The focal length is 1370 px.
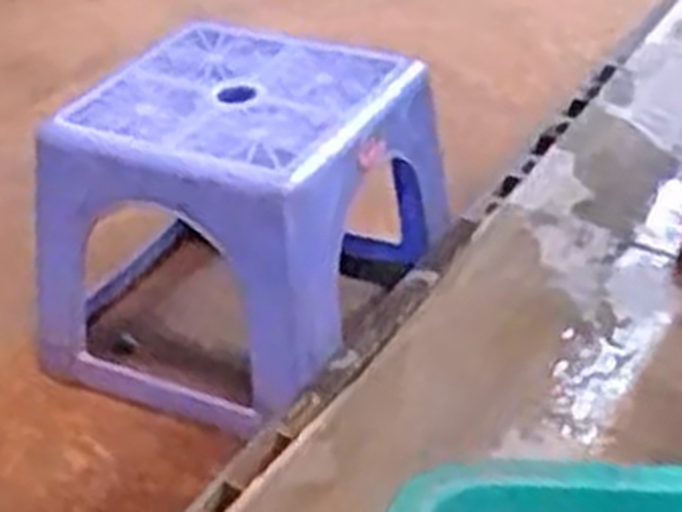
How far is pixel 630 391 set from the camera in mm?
811

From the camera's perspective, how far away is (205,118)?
95.7cm

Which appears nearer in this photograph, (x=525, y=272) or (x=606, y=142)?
(x=525, y=272)

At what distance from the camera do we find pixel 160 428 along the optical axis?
0.997m

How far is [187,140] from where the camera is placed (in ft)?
3.036

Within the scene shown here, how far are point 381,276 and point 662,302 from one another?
332 mm

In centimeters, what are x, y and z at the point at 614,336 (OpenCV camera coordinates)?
(16.4, 4.8, 84.1)

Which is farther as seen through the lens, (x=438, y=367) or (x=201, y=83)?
(x=201, y=83)

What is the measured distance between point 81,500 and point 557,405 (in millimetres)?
350

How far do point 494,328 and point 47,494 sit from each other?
0.335 meters

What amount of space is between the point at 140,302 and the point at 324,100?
293 mm

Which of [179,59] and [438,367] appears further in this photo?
[179,59]

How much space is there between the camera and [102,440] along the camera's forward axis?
99.2cm

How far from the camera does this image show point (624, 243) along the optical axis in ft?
3.057

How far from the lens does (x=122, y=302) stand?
3.837 ft

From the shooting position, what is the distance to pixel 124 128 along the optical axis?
960mm

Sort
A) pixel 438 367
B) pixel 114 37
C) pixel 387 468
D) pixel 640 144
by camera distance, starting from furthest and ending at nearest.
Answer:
pixel 114 37
pixel 640 144
pixel 438 367
pixel 387 468

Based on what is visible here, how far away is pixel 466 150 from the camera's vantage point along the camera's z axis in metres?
1.471

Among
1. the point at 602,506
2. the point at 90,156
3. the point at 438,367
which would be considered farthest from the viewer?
the point at 90,156

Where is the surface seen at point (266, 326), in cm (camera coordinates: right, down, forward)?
(-5.0, 4.7, 91.4)

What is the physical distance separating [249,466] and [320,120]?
0.287m

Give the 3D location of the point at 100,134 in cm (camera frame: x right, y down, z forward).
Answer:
(-16.7, -8.4, 93.9)

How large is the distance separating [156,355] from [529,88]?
2.031ft
